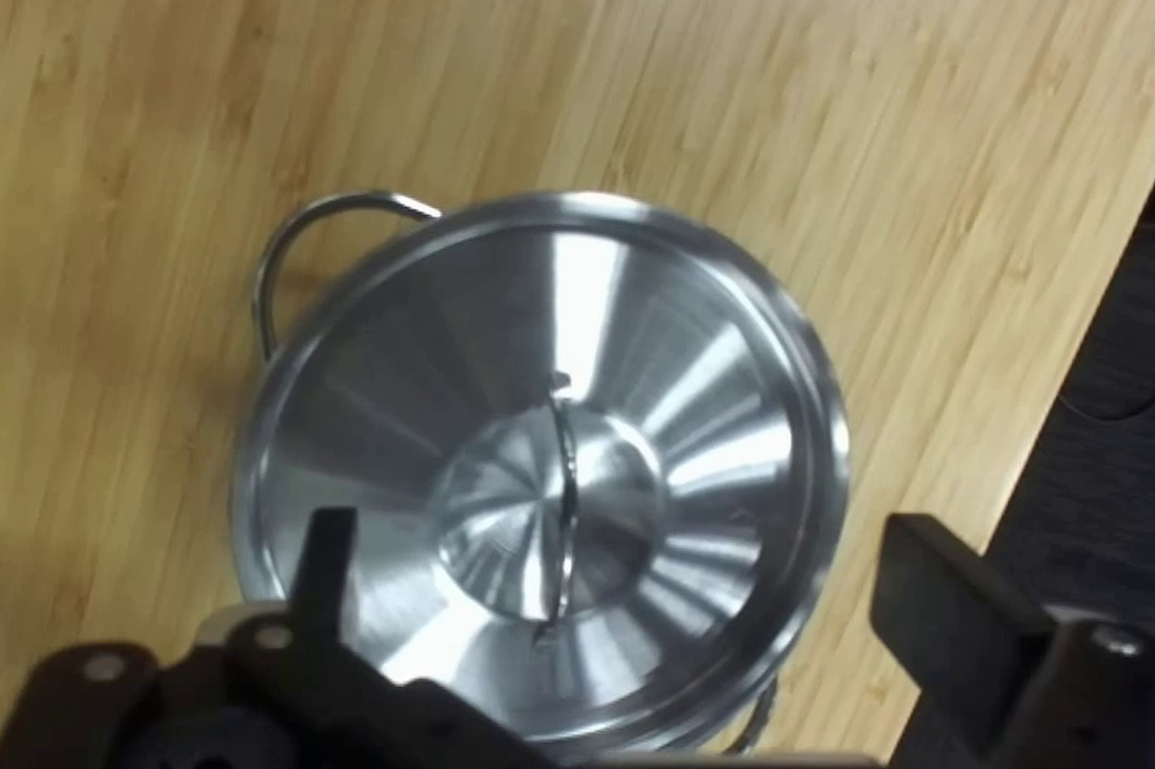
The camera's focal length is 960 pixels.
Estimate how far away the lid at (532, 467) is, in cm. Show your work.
Real size ≈ 11.9 cm
Edge pixels: (239, 434), (847, 504)
Size in the image = √((847 - 239)² + (504 - 434)²) = 612 px
Depth = focal length × real size / size in the image = 960 × 11.9 / 612 = 18.7 cm
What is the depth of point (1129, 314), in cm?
122.1
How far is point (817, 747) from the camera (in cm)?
27.4
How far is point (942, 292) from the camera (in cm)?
24.5
